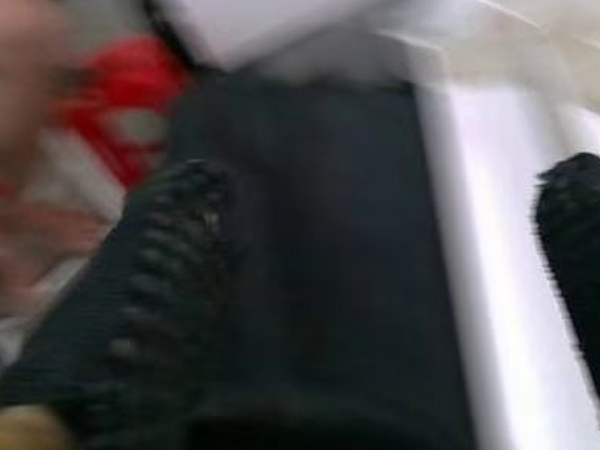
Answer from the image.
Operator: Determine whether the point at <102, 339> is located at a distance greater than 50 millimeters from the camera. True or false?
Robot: true
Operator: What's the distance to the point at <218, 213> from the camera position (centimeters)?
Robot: 8.9 centimeters
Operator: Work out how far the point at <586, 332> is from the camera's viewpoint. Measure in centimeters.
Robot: 8.2 centimeters
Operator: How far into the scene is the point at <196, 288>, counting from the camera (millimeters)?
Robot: 80 millimeters
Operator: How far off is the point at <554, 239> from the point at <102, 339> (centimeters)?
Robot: 6.3 centimeters
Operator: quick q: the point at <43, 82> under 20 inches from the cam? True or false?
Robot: false
